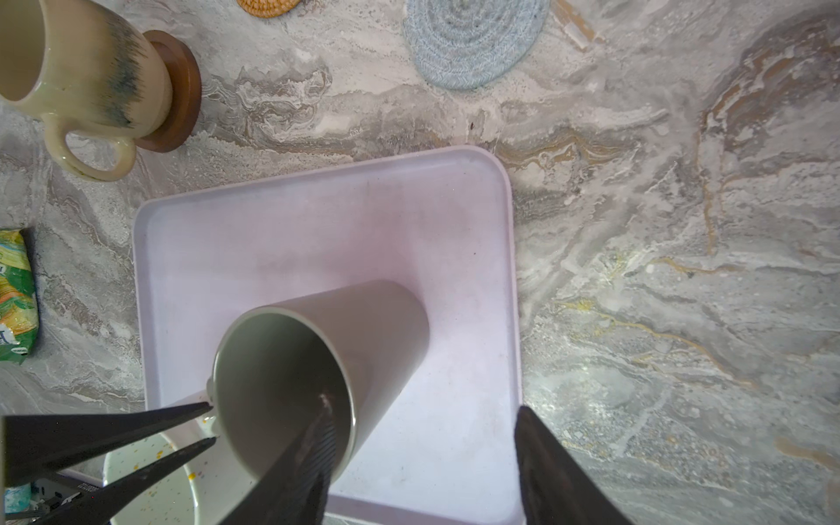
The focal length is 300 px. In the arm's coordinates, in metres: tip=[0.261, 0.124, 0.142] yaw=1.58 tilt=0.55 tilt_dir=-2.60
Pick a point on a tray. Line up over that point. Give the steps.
Tray: pixel (409, 219)
Spot straight below the gripper: (473, 332)
Error right in the image ≈ -0.049 m
Error up in the image ≈ 0.078 m
Image right, in the arm's axes = (cos(yaw), sin(yaw)) = (cos(1.58), sin(1.58)) = (-0.009, 1.000)
Image up, in the arm's axes = (-sin(yaw), cos(yaw)) = (-1.000, -0.009)
Move = error right × image right + error up × image up = -0.049 × (-0.009, 1.000) + 0.078 × (-1.000, -0.009) = (-0.078, -0.050) m
Goal = tip + move = (0.261, 0.124) + (-0.078, -0.050) = (0.183, 0.074) m
Length of the move = √((-0.078)² + (-0.050)²) = 0.093 m
Lined up before the move (within 0.02 m)? 0.093 ≥ 0.02, so no
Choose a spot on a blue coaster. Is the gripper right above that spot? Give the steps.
Blue coaster: pixel (468, 39)
Spot straight below the gripper: (473, 332)
Error right in the image ≈ -0.003 m
Error up in the image ≈ 0.196 m
Image right, in the arm's axes = (cos(yaw), sin(yaw)) = (cos(1.58), sin(1.58)) = (-0.009, 1.000)
Image up, in the arm's axes = (-sin(yaw), cos(yaw)) = (-1.000, -0.009)
Move = error right × image right + error up × image up = -0.003 × (-0.009, 1.000) + 0.196 × (-1.000, -0.009) = (-0.196, -0.005) m
Goal = tip + move = (0.261, 0.124) + (-0.196, -0.005) = (0.065, 0.119) m
Length of the move = √((-0.196)² + (-0.005)²) = 0.196 m
Lined up (within 0.02 m)? 0.196 ≥ 0.02, so no
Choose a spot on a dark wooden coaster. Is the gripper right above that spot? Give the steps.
Dark wooden coaster: pixel (167, 137)
Spot straight below the gripper: (473, 332)
Error right in the image ≈ -0.303 m
Error up in the image ≈ 0.161 m
Image right, in the arm's axes = (cos(yaw), sin(yaw)) = (cos(1.58), sin(1.58)) = (-0.009, 1.000)
Image up, in the arm's axes = (-sin(yaw), cos(yaw)) = (-1.000, -0.009)
Move = error right × image right + error up × image up = -0.303 × (-0.009, 1.000) + 0.161 × (-1.000, -0.009) = (-0.158, -0.304) m
Goal = tip + move = (0.261, 0.124) + (-0.158, -0.304) = (0.103, -0.180) m
Length of the move = √((-0.158)² + (-0.304)²) = 0.343 m
Lined up (within 0.02 m)? 0.343 ≥ 0.02, so no
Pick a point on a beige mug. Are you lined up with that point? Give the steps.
Beige mug: pixel (83, 71)
Spot straight below the gripper: (473, 332)
Error right in the image ≈ -0.278 m
Error up in the image ≈ 0.178 m
Image right, in the arm's axes = (cos(yaw), sin(yaw)) = (cos(1.58), sin(1.58)) = (-0.009, 1.000)
Image up, in the arm's axes = (-sin(yaw), cos(yaw)) = (-1.000, -0.009)
Move = error right × image right + error up × image up = -0.278 × (-0.009, 1.000) + 0.178 × (-1.000, -0.009) = (-0.175, -0.280) m
Goal = tip + move = (0.261, 0.124) + (-0.175, -0.280) = (0.086, -0.156) m
Length of the move = √((-0.175)² + (-0.280)²) = 0.330 m
Lined up (within 0.02 m)? 0.330 ≥ 0.02, so no
